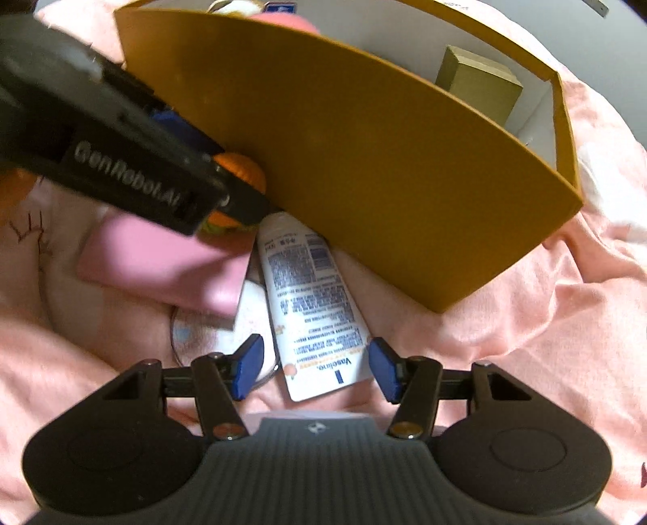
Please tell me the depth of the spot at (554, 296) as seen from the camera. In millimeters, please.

162 millimeters.

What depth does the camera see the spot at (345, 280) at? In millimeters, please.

180 millimeters.

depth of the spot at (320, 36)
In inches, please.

3.3 inches.

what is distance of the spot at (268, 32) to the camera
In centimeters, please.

9.1 centimeters.

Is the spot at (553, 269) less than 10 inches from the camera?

Yes.

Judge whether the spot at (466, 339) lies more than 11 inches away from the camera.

No.

